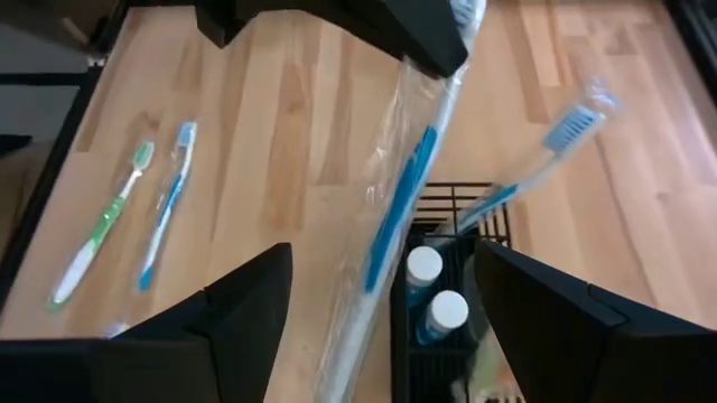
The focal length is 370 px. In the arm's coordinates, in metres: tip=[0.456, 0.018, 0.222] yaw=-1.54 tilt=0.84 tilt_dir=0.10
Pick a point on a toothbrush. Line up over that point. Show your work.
Toothbrush: at (83, 259)
Where the gripper would land: (391, 272)
Offset right in the picture ~ -0.291 m
Offset up in the picture ~ 0.073 m
Picture right, in the arm's axes = (cos(yaw), sin(yaw)) = (cos(-1.54), sin(-1.54)) = (0.031, -1.000)
Picture up, in the arm's axes = (-sin(yaw), cos(yaw)) = (1.000, 0.031)
Move = offset right * picture right + offset up * picture up = -0.291 * (0.031, -1.000) + 0.073 * (1.000, 0.031) = (0.064, 0.293) m
New position = tip + move = (0.456, 0.018) + (0.064, 0.293) = (0.520, 0.311) m
Distance to move = sqrt(0.064**2 + 0.293**2) = 0.300 m
Lined up to begin with (within 0.02 m)? 0.300 >= 0.02, so no
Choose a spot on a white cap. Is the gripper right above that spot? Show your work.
White cap: at (449, 307)
Where the gripper would land: (391, 272)
Offset right in the picture ~ 0.036 m
Offset up in the picture ~ 0.010 m (measured parallel to the ground, though from here the point appears below the landing spot)
Picture right, in the arm's axes = (cos(yaw), sin(yaw)) = (cos(-1.54), sin(-1.54)) = (0.031, -1.000)
Picture up, in the arm's axes = (-sin(yaw), cos(yaw)) = (1.000, 0.031)
Move = offset right * picture right + offset up * picture up = 0.036 * (0.031, -1.000) + 0.010 * (1.000, 0.031) = (0.011, -0.036) m
New position = tip + move = (0.456, 0.018) + (0.011, -0.036) = (0.467, -0.018) m
Distance to move = sqrt(0.011**2 + (-0.036)**2) = 0.038 m
Lined up (within 0.02 m)? 0.038 >= 0.02, so no
